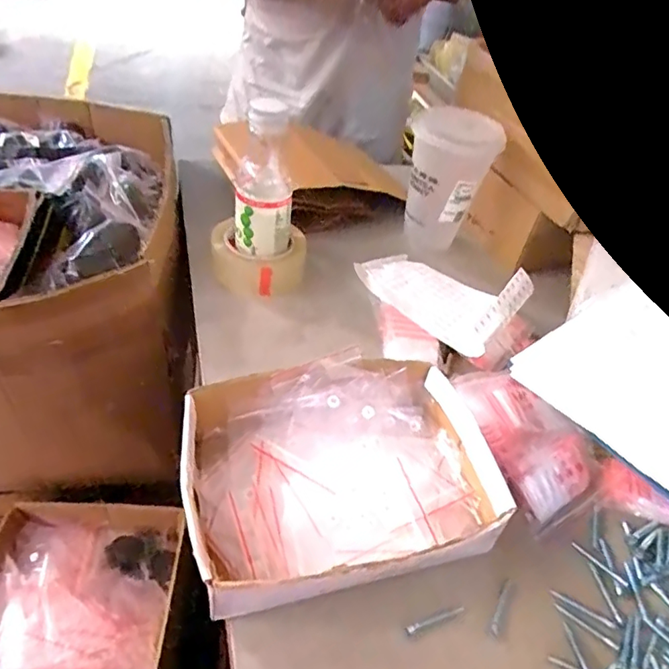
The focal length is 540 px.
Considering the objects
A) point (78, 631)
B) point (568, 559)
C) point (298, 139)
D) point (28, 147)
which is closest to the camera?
point (568, 559)

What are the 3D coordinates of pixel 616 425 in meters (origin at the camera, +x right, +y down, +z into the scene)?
(0.218, 0.070, 0.417)

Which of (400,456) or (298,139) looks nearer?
(400,456)

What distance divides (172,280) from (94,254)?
0.291 feet

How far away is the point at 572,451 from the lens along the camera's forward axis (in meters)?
0.49

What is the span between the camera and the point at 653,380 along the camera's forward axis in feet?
1.47

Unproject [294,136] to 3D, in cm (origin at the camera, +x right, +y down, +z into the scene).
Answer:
(-7.5, -37.0, 101.0)

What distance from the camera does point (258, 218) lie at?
1.951ft

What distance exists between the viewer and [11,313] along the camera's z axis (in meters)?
0.49

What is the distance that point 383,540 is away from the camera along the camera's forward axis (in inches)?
15.87

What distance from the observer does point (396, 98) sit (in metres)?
1.09

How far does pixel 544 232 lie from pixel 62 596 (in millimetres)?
772

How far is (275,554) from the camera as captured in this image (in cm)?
38.8

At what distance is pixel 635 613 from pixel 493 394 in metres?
0.20

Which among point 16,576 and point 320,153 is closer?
point 16,576

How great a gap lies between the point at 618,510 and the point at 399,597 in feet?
0.73

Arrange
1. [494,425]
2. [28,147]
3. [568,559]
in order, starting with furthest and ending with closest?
1. [28,147]
2. [494,425]
3. [568,559]

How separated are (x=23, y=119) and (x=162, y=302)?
0.51m

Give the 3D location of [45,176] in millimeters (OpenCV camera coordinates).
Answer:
(-341, -187, 637)

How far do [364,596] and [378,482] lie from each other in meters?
0.09

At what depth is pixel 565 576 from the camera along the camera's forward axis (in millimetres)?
429

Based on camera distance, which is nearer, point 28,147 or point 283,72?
point 28,147

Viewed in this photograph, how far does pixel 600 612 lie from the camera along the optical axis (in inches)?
16.10
